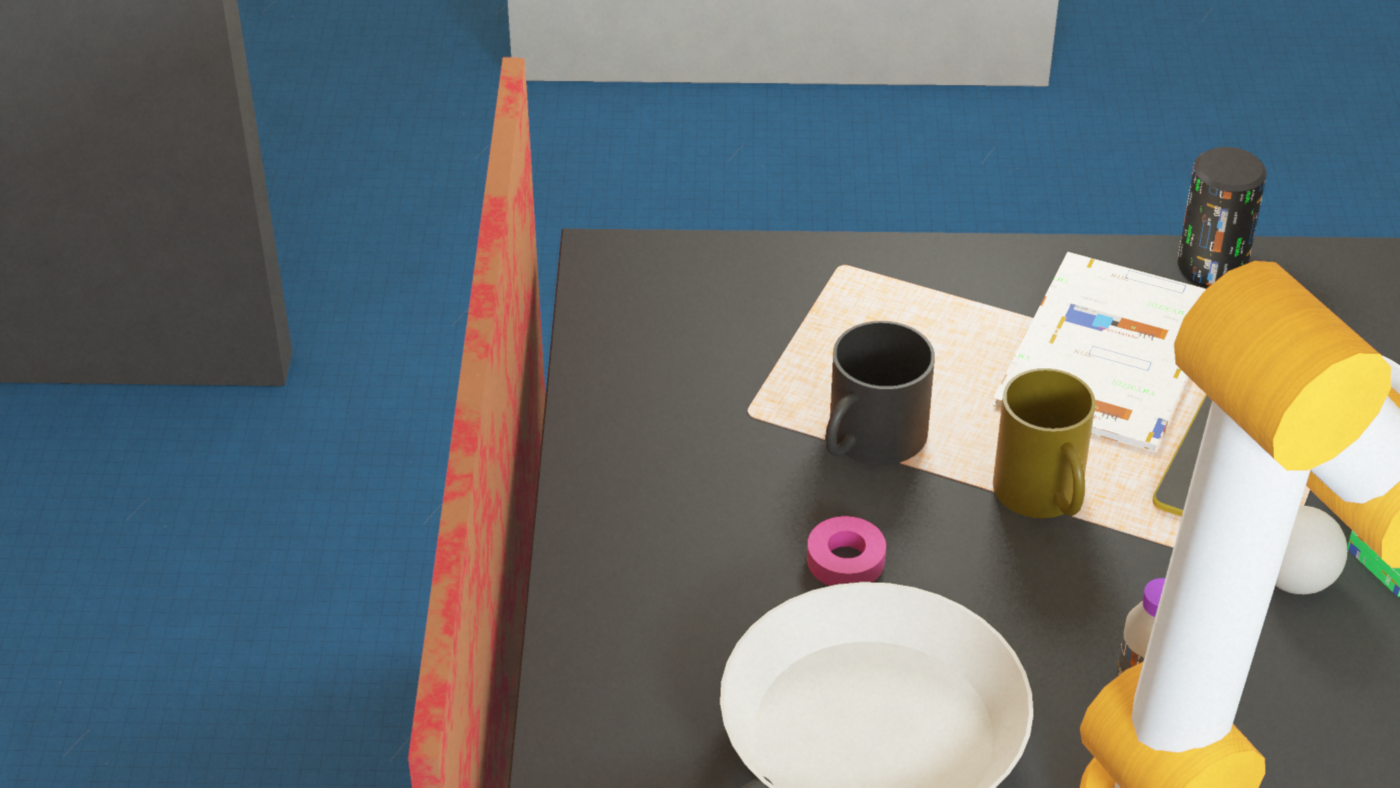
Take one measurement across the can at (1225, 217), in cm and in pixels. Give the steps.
Actual span: about 6.5 cm
Edges: (1186, 210), (1256, 224)
Span in pixels = sqrt((1256 - 1186)^2 + (224 - 210)^2) = 71 px
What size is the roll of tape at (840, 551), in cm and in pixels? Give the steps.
Actual span: about 6.4 cm
Edges: (808, 551), (885, 551)
Span in pixels = 885 - 808 = 77 px
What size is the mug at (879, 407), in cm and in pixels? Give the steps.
Actual span: about 12.6 cm
Edges: (874, 464), (887, 321)
Span in pixels = sqrt((887 - 874)^2 + (464 - 321)^2) = 144 px
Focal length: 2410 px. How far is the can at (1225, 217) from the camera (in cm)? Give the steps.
Depth = focal length * actual span / span in pixels = 2410 * 6.5 / 71 = 220.6 cm
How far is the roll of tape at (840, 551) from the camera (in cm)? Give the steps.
Depth = focal length * actual span / span in pixels = 2410 * 6.4 / 77 = 200.3 cm
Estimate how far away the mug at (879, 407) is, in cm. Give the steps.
Depth = focal length * actual span / span in pixels = 2410 * 12.6 / 144 = 210.9 cm
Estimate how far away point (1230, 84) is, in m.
3.547
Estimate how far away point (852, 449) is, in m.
2.095
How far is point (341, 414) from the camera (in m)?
3.034
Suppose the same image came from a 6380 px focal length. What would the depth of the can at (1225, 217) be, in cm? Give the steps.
Depth = focal length * actual span / span in pixels = 6380 * 6.5 / 71 = 584.1 cm
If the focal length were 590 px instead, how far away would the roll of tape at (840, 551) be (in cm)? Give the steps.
Depth = focal length * actual span / span in pixels = 590 * 6.4 / 77 = 49.0 cm
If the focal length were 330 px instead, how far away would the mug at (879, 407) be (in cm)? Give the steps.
Depth = focal length * actual span / span in pixels = 330 * 12.6 / 144 = 28.9 cm
